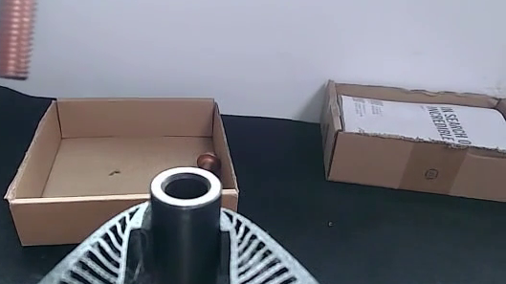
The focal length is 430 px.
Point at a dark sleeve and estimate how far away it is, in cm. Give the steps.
Pixel: (185, 232)
Edge pixels: (145, 237), (220, 239)
Span in pixels = √((220 − 145)² + (239 − 237)²) = 75 px
True span ≈ 2.1 cm
Distance = focal length × true span ÷ span in pixels = 430 × 2.1 ÷ 75 = 12.0 cm
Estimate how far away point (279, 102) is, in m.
0.488
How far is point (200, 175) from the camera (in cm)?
13.0
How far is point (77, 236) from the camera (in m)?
0.315
